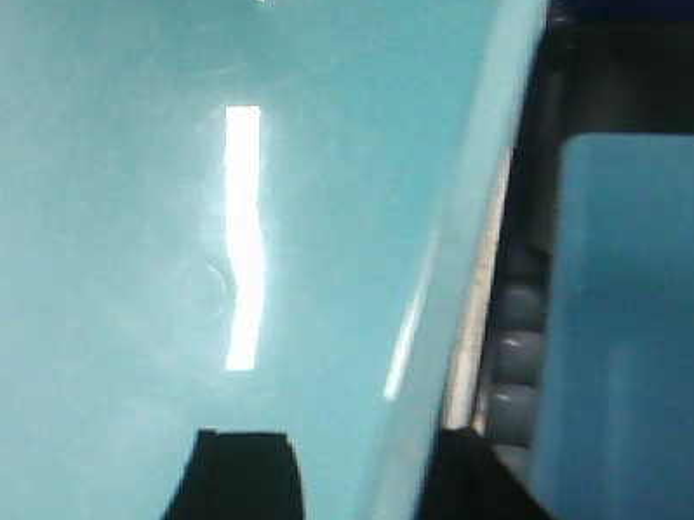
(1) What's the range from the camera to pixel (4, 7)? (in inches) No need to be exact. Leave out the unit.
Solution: 8
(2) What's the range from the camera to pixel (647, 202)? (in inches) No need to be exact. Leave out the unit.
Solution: 15
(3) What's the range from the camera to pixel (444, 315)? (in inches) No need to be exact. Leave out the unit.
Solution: 5
